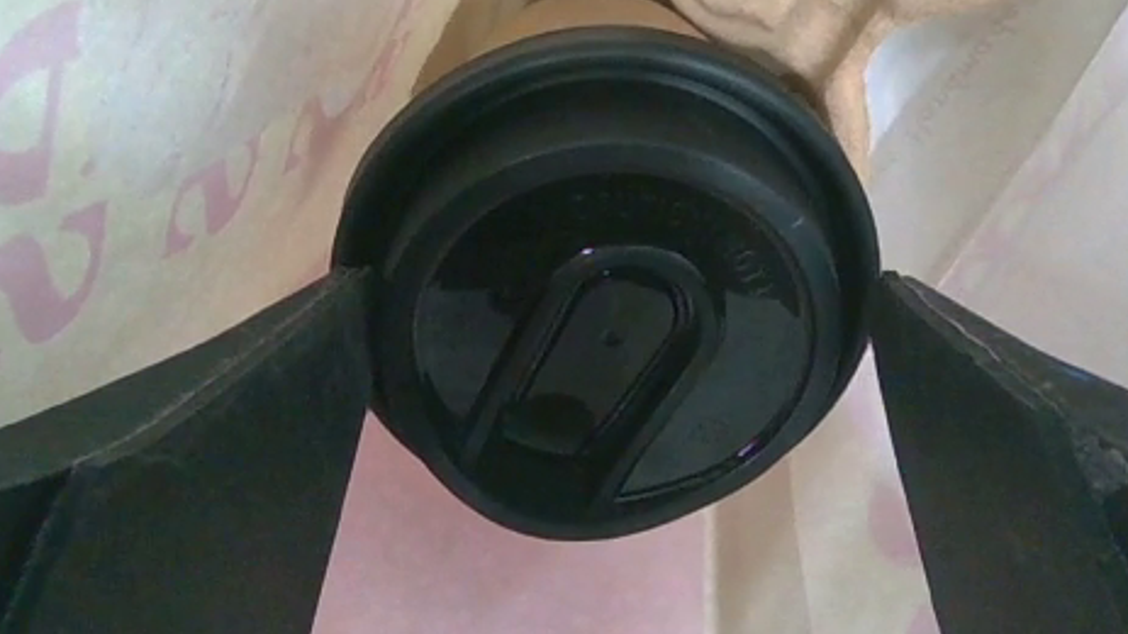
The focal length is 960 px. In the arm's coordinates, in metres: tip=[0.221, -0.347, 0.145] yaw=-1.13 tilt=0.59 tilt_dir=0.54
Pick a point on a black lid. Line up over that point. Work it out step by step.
Black lid: at (617, 232)
Spot straight below the gripper: (625, 295)
Gap right in the picture ≈ -0.001 m
Gap up in the picture ≈ 0.015 m
Picture right, in the arm's axes = (cos(yaw), sin(yaw)) = (cos(-1.13), sin(-1.13)) = (0.427, -0.904)
Picture up, in the arm's axes = (-sin(yaw), cos(yaw)) = (0.904, 0.427)
Move = gap right · picture right + gap up · picture up = -0.001 · (0.427, -0.904) + 0.015 · (0.904, 0.427) = (0.013, 0.007) m
Target = tip + move = (0.221, -0.347) + (0.013, 0.007) = (0.234, -0.340) m
Length of the move = √(0.013² + 0.007²) = 0.015 m
Lined up to begin with (within 0.02 m)? 0.015 < 0.02, so yes
